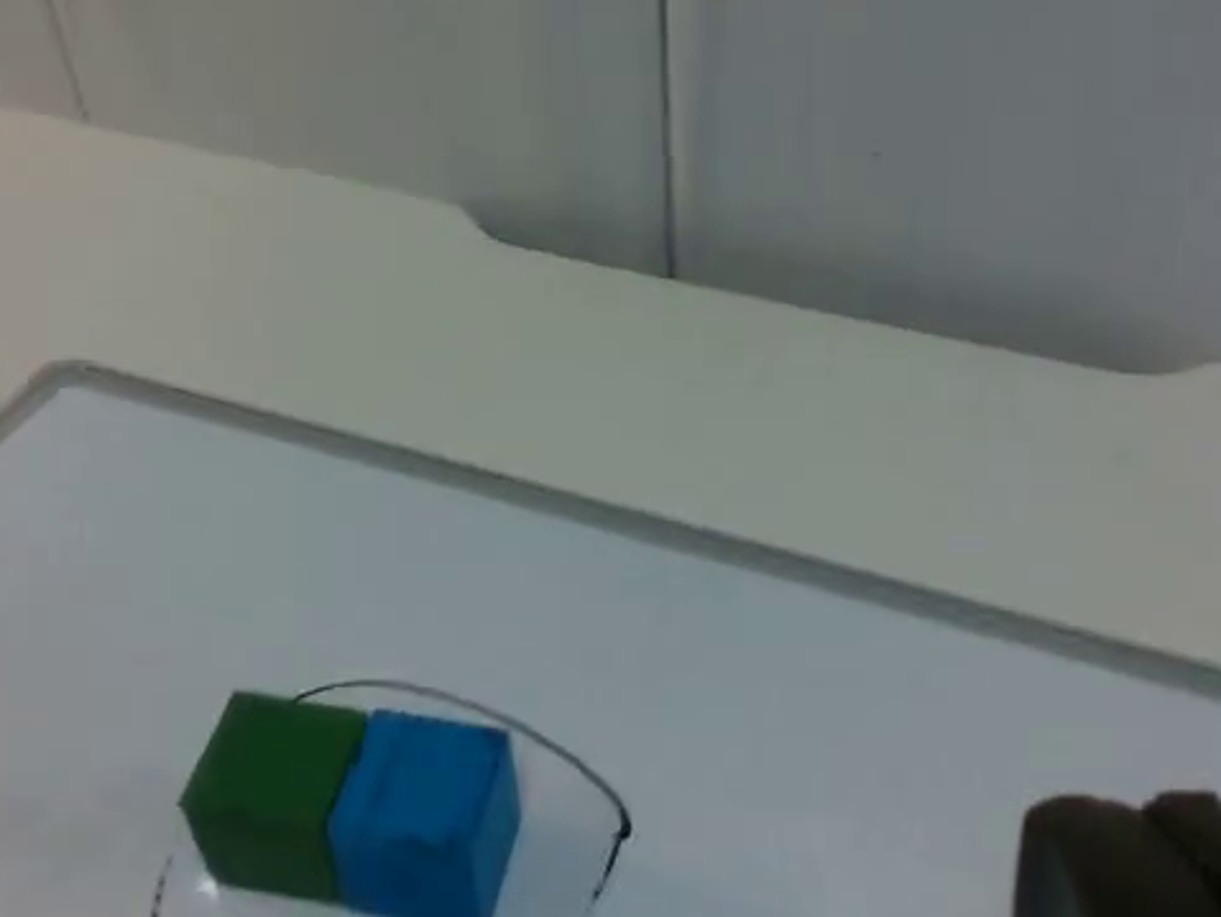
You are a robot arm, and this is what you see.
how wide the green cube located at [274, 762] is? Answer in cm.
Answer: 5 cm.
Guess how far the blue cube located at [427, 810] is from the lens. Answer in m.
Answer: 0.50 m.
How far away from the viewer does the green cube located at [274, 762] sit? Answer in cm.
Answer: 51 cm.
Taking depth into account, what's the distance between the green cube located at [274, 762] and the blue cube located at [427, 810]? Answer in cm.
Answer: 6 cm.
